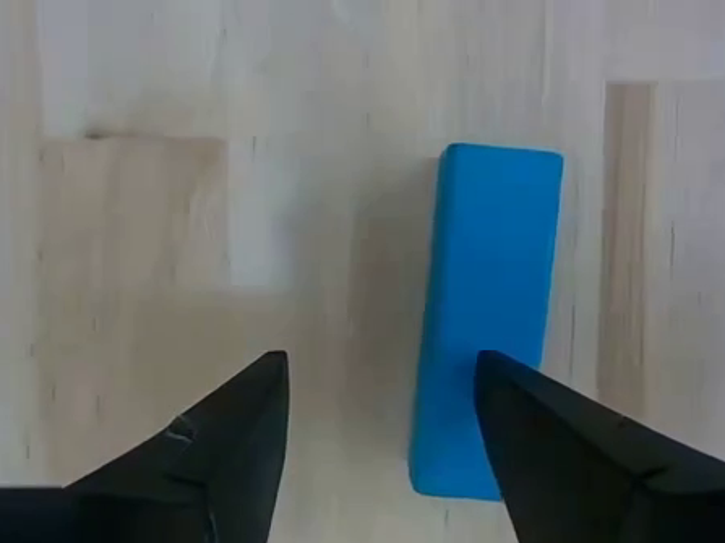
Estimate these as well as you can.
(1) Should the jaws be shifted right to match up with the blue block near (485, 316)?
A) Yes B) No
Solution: A
